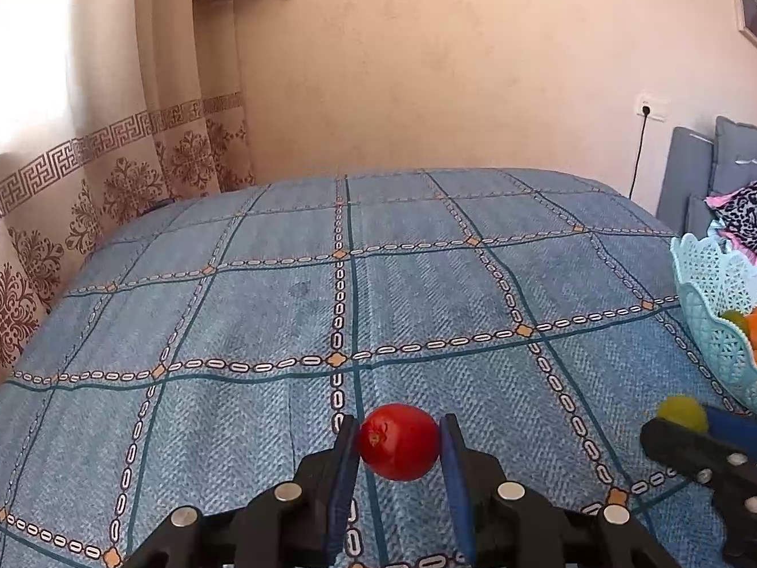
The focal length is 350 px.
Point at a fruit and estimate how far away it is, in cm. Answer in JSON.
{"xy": [397, 438], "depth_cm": 11.1}
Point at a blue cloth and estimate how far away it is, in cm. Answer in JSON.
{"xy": [204, 353], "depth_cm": 20.8}
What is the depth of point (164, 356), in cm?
20.6
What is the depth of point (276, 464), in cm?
15.8
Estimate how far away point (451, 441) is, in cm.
10.4
